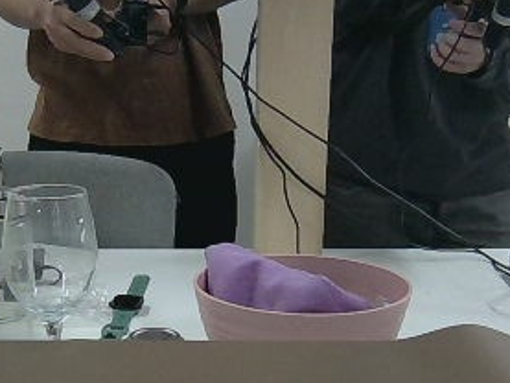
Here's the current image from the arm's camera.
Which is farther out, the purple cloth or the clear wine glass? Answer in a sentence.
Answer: The purple cloth is farther.
